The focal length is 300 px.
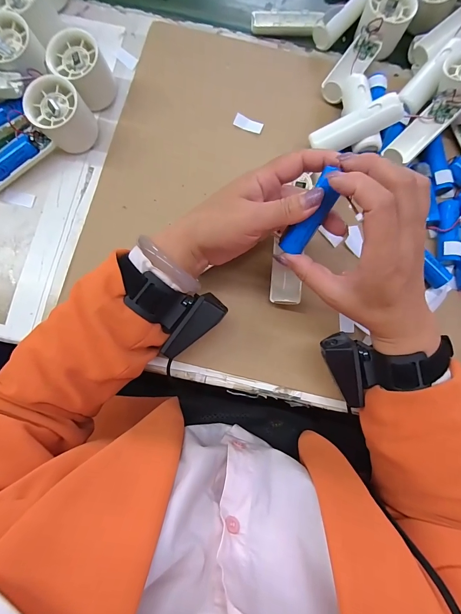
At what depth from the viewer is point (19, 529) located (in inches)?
6.42

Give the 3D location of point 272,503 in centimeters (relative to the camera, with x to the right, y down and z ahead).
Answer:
(3.4, 15.9, 24.6)

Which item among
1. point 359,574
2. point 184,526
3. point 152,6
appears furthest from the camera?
point 152,6

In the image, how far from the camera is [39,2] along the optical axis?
1.132 feet

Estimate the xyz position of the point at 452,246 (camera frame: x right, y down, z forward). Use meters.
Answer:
(0.247, -0.068, 0.339)

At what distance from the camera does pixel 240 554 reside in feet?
0.69

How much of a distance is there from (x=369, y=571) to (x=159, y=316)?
8.94 inches

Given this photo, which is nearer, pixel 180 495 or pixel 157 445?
pixel 180 495

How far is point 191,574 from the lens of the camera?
19.2 cm

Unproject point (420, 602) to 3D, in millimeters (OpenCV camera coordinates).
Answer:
(110, 172, 177)

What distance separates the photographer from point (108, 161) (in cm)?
36.5

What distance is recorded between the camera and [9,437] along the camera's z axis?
0.23 m

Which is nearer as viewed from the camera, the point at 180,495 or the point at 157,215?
the point at 180,495

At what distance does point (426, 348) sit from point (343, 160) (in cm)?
16.5

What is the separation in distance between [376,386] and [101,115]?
0.44 meters

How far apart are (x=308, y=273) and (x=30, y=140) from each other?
339 mm

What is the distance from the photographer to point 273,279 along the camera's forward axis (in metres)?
0.33

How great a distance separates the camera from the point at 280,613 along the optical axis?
179 millimetres

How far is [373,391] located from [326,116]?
32.7 cm

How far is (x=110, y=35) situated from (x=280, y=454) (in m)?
0.53

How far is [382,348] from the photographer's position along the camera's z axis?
26.1 centimetres

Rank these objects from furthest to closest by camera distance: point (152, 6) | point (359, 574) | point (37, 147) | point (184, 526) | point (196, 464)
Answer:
point (152, 6) > point (37, 147) > point (196, 464) > point (184, 526) > point (359, 574)

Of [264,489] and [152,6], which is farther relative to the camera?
[152,6]
